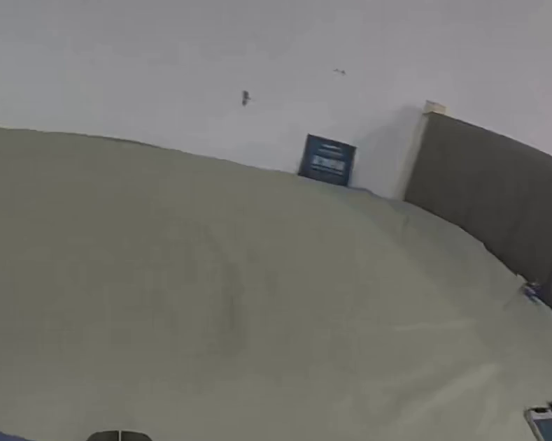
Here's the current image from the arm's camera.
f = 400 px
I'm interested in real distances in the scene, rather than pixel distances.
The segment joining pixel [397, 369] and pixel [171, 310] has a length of 25.3 centimetres.
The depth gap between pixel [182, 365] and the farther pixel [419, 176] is 94.0 centimetres.
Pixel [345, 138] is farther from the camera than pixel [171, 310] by 91.7 centimetres.
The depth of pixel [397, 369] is 41.3 centimetres.
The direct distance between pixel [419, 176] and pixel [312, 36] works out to 52.4 centimetres.
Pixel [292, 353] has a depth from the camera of 37.8 centimetres.
